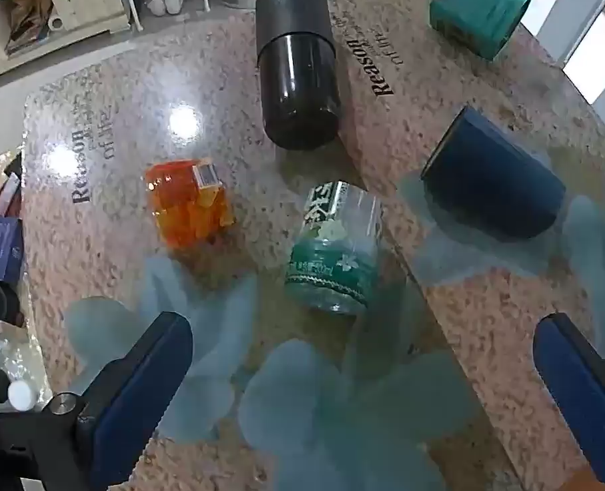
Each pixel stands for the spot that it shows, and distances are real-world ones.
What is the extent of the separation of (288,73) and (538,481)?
1.322 ft

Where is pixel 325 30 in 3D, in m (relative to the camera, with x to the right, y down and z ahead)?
(0.016, -0.196, 0.338)

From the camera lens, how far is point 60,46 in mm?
1358

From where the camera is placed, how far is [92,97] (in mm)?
391

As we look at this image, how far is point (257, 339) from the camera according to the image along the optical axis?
12.16 inches

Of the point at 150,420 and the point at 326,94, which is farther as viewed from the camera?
the point at 326,94

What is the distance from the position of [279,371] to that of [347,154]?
0.20m

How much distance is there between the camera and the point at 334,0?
44.3cm

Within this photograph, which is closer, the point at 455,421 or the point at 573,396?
the point at 573,396

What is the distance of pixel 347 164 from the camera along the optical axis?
1.184 ft

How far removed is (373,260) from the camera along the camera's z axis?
0.28 metres

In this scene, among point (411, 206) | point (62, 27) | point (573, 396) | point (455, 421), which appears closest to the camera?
point (573, 396)

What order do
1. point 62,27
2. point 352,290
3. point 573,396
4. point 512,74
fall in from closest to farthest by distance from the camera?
point 573,396 → point 352,290 → point 512,74 → point 62,27

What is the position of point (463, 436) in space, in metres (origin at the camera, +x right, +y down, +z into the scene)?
(0.119, 0.154, 0.279)

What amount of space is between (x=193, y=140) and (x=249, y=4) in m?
1.44

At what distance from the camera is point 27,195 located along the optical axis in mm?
350

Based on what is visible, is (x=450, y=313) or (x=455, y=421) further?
(x=450, y=313)

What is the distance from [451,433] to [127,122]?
409 millimetres

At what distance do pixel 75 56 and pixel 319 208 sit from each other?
1.64 m

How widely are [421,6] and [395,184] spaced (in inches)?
10.89

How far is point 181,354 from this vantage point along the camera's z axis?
11.7 cm

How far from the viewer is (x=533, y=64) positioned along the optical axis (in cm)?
41.6

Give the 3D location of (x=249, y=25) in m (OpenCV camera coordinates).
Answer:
(-0.070, -0.252, 0.426)
